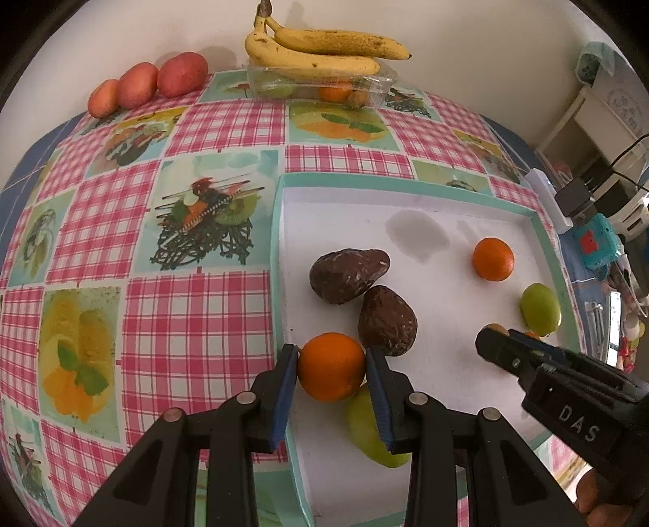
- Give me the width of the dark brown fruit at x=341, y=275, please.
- 2.8 cm
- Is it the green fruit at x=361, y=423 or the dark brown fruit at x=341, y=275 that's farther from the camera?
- The dark brown fruit
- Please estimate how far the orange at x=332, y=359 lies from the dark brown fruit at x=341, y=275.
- 4.8 cm
